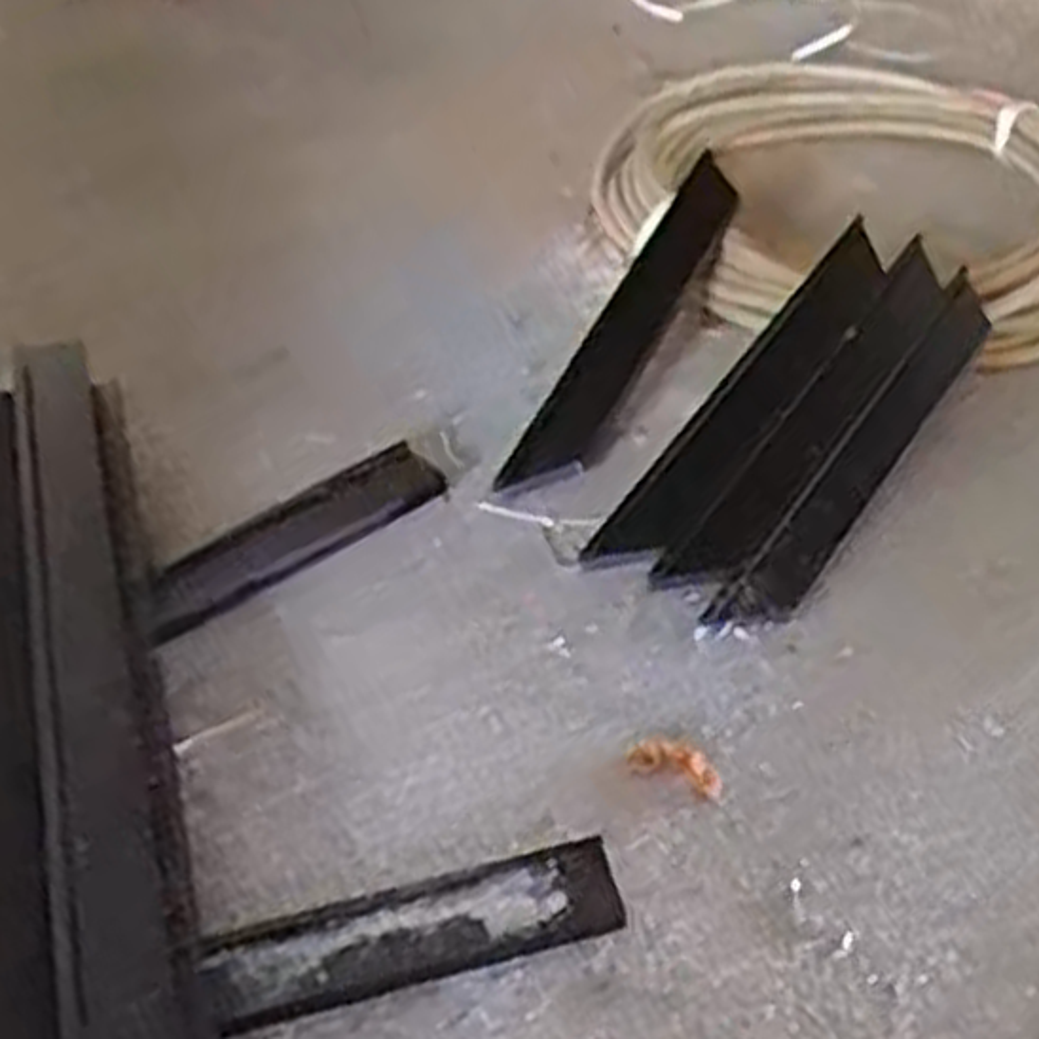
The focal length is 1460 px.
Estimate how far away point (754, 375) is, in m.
0.98
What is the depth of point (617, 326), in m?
1.05
